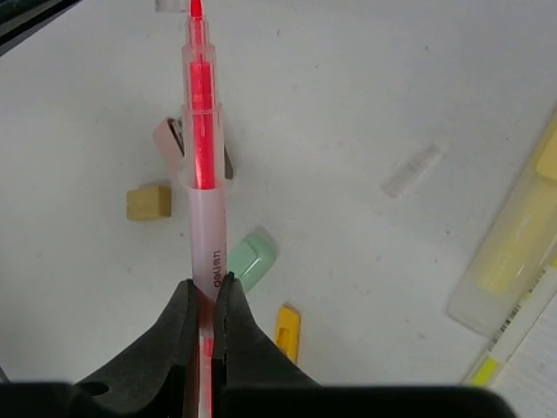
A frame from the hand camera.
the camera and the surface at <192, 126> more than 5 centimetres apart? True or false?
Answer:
true
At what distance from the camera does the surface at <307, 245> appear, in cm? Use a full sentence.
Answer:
The surface at <307, 245> has a depth from the camera of 29.4 centimetres.
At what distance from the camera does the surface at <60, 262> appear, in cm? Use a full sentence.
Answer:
Measured from the camera, the surface at <60, 262> is 41.0 centimetres away.
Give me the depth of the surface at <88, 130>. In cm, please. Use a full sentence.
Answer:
The surface at <88, 130> lies at roughly 41.1 centimetres from the camera.
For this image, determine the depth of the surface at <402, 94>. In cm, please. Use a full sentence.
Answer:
Along the camera's viewing axis, the surface at <402, 94> is 27.7 centimetres out.
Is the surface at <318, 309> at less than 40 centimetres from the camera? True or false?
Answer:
true
